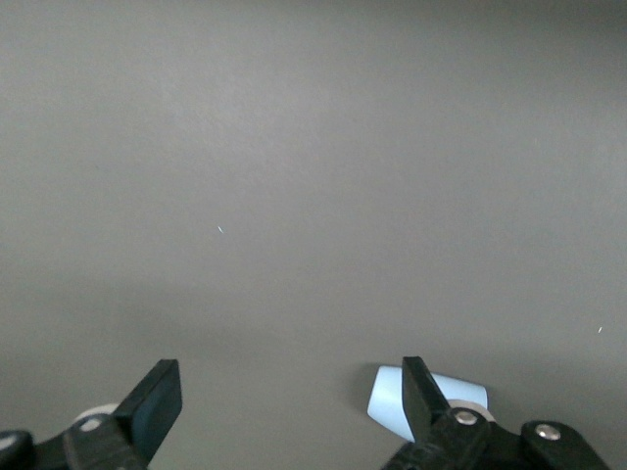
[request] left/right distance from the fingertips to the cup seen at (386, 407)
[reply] 7.9 centimeters to the right
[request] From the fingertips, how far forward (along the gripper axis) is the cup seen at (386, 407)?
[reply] 19.9 centimeters
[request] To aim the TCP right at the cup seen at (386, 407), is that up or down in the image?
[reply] Down
